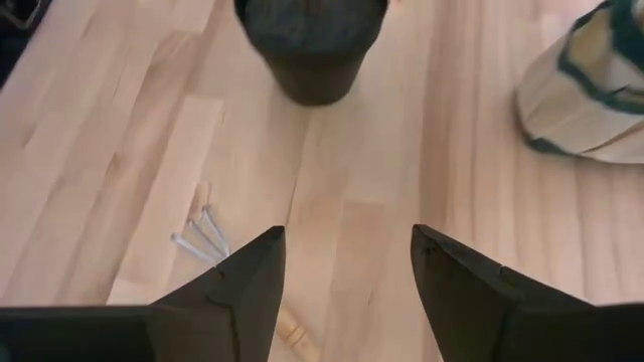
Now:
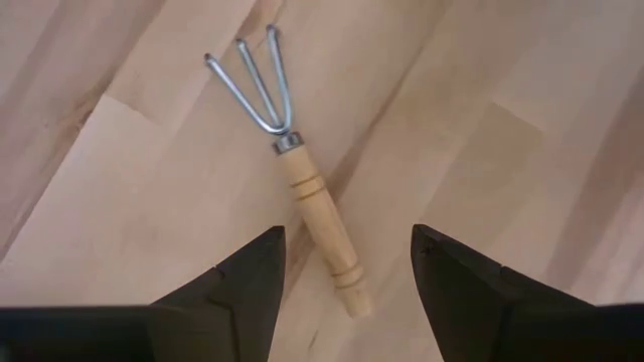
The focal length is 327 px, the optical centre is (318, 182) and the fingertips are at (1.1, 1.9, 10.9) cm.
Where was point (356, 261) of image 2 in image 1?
[295, 324]
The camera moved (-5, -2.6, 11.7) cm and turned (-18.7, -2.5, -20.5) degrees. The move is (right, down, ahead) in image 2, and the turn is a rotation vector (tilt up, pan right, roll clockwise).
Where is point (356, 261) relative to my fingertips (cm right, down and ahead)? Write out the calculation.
Match in image 1: (295, 324)
Lens distortion: small
Corrected for the turn = (295, 324) rotated by (18.7, 2.5, 20.5) degrees = (284, 198)
Shift in x = 284 - 356 = -72 px
Pixels from centre = 284 - 318 = -34 px
Depth = (focal length × move right - pixels from centre × move ahead) / shift = (327 × (-5) - (-34) × 11.7) / (-72) = (-1635 - (-397.8)) / (-72) = -1237.2 / (-72) = 17.2 cm
Right of the camera = (x - centre x) × depth / focal length = (356 - 318) × 17.2 / 327 = 2.0 cm
Down from the camera = (y - centre y) × depth / focal length = (261 - 182) × 17.2 / 327 = 4.2 cm
From the fingertips = (right, down, depth) - fingertips = (2.0, 4.2, 17.2) - (1.1, 1.9, 10.9) = (0.9, 2.3, 6.3) cm
Between the fingers? no
